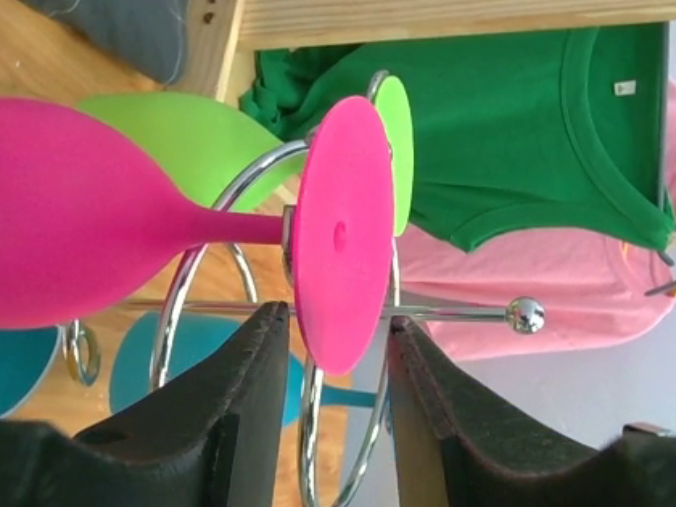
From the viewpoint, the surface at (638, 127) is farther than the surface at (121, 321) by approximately 87 millimetres.
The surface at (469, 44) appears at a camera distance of 591 millimetres.
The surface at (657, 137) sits 558 millimetres from the camera.
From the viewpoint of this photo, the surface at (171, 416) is 78 millimetres away.
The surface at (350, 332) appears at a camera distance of 177 millimetres.
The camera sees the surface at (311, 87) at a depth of 673 millimetres.
